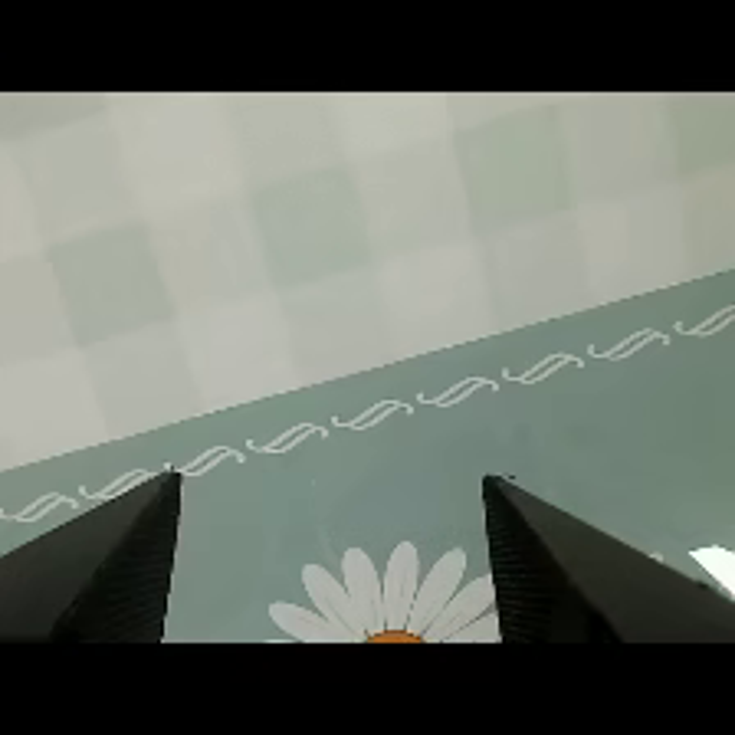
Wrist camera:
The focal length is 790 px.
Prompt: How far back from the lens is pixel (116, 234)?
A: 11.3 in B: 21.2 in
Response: A

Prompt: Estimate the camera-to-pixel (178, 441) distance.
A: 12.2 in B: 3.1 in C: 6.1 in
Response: A

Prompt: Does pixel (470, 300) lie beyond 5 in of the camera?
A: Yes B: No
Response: A

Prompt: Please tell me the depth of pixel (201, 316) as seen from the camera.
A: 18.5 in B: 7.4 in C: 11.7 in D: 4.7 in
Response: C

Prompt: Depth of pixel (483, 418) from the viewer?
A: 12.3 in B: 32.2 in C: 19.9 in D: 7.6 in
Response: A

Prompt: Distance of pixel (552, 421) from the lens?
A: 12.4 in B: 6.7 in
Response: A

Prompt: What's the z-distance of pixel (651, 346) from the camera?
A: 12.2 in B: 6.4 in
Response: A

